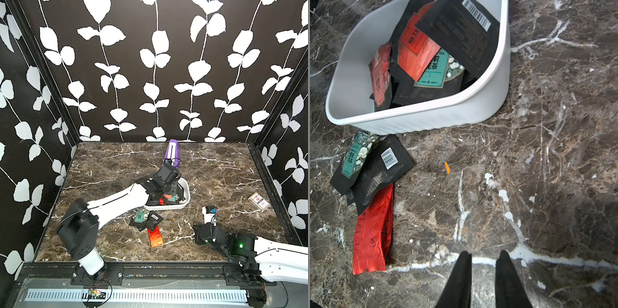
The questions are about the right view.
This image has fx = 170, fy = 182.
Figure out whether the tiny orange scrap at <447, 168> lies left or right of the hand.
Left, that's it.
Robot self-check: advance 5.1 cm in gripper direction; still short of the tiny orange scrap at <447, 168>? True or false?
true
